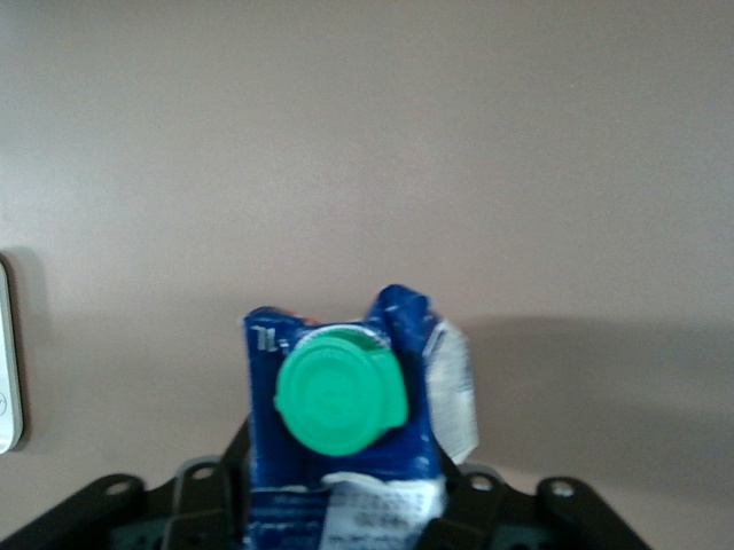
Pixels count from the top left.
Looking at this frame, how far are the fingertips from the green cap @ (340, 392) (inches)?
2.6 in
